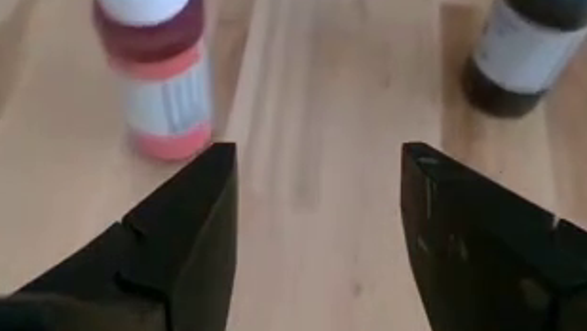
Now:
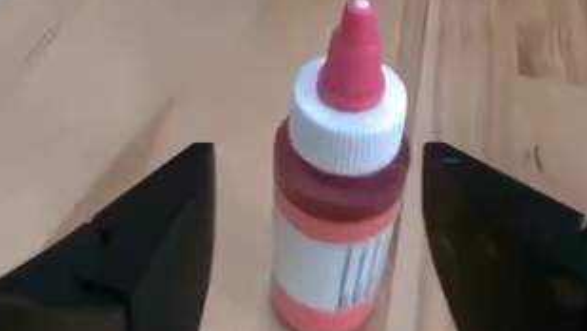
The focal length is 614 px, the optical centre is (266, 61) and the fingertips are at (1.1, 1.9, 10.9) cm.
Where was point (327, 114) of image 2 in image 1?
out of view
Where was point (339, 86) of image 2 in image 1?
out of view
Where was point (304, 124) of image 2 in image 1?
out of view
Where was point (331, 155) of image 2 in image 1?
[134, 11]
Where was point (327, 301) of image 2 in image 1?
[161, 129]
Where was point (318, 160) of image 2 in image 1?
[125, 17]
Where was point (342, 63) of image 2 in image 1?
out of view
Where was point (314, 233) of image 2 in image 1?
[135, 75]
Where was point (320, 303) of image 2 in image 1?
[156, 131]
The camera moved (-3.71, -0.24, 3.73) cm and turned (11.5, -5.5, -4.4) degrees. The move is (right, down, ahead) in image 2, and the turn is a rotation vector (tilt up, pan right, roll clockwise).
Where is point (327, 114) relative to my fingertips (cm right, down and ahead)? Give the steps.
Match in image 1: out of view, so can't triangulate
Depth ≈ 13.6 cm
Right of the camera = (x - centre x) * depth / focal length = (327 - 266) * 13.6 / 614 = 1.4 cm
Down from the camera = (y - centre y) * depth / focal length = (114 - 61) * 13.6 / 614 = 1.2 cm
From the fingertips = (right, down, depth) - fingertips = (1.4, 1.2, 13.6) - (1.1, 1.9, 10.9) = (0.3, -0.7, 2.7) cm
Would the fingertips close on that exact spot? no
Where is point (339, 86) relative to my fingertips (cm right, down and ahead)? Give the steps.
Match in image 1: out of view, so can't triangulate
Depth ≈ 13.4 cm
Right of the camera = (x - centre x) * depth / focal length = (339 - 266) * 13.4 / 614 = 1.6 cm
Down from the camera = (y - centre y) * depth / focal length = (86 - 61) * 13.4 / 614 = 0.5 cm
From the fingertips = (right, down, depth) - fingertips = (1.6, 0.5, 13.4) - (1.1, 1.9, 10.9) = (0.5, -1.4, 2.5) cm
Would the fingertips close on that exact spot? no
